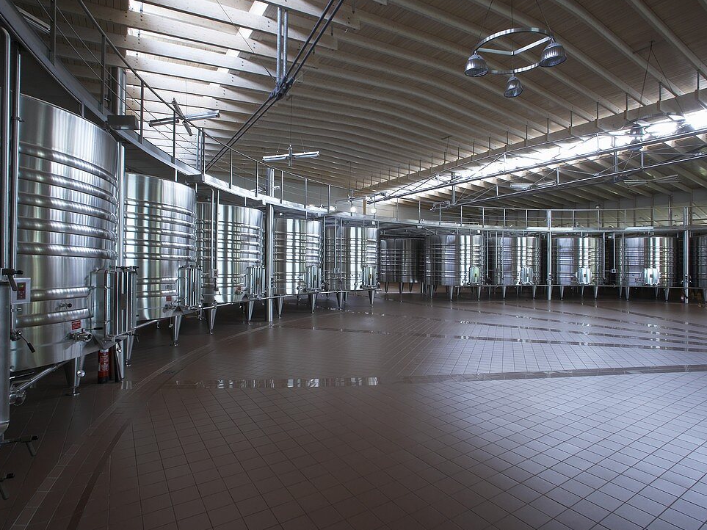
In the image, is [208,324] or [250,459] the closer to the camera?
[250,459]

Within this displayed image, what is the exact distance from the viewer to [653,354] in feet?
27.4

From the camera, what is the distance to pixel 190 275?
30.3 feet

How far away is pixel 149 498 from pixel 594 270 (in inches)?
984

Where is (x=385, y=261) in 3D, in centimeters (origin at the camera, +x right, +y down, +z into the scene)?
(191, -21, 2473)

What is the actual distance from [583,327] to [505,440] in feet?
30.8

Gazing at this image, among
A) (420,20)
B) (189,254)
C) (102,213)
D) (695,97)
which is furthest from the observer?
(695,97)

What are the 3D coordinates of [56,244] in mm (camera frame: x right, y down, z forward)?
(-3312, -235, 4666)

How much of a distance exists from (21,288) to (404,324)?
973 centimetres

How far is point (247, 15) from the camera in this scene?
389 inches

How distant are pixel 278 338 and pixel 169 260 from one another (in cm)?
308

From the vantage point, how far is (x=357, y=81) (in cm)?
1370

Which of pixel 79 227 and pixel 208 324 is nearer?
pixel 79 227

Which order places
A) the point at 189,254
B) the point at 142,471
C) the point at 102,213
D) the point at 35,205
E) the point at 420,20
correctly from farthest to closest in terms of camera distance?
the point at 420,20 → the point at 189,254 → the point at 102,213 → the point at 35,205 → the point at 142,471

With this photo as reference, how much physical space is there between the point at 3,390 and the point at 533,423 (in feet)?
16.6

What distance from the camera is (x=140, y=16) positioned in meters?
9.95

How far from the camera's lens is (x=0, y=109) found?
13.0 ft

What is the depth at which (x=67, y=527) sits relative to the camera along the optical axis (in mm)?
2866

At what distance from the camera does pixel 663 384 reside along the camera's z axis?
6.23m

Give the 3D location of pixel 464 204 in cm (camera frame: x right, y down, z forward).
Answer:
(583, -318, 2151)

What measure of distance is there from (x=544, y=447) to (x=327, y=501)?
90.1 inches

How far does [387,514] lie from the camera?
297 centimetres
